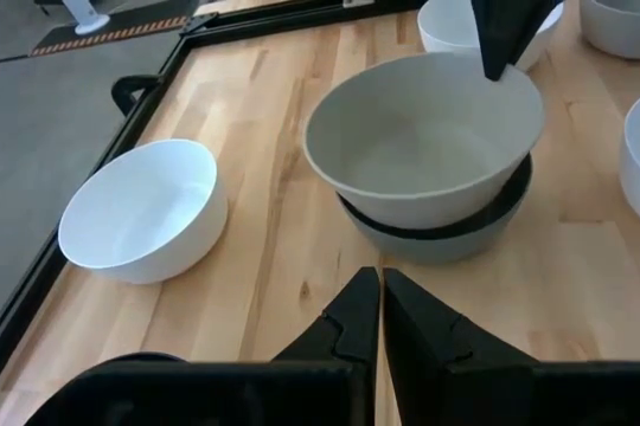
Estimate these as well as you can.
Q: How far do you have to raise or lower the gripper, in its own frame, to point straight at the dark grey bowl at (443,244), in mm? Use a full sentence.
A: The gripper's vertical error to the dark grey bowl at (443,244), expressed in its own frame, is 59 millimeters down.
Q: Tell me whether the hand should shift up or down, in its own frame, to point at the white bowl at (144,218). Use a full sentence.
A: For pointing at the white bowl at (144,218), the required vertical shift in the tool frame is down.
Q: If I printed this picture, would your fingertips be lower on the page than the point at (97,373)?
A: No.
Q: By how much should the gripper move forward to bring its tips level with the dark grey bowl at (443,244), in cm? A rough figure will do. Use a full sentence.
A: For the fingertips to be even with the dark grey bowl at (443,244), the arm must advance 16 centimeters.
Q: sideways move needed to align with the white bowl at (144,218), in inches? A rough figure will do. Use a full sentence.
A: In the left-right direction, the white bowl at (144,218) is displaced from the claw by 9 inches to the left.
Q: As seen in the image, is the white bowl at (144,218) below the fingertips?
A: No.
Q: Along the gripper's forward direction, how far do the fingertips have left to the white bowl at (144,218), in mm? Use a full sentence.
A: The along-axis distance from the fingertips to the white bowl at (144,218) works out to 299 millimeters.
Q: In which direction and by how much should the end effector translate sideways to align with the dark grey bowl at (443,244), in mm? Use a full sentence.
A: Compared with the fingertips, the dark grey bowl at (443,244) sits off to the side by 62 millimeters to the right.
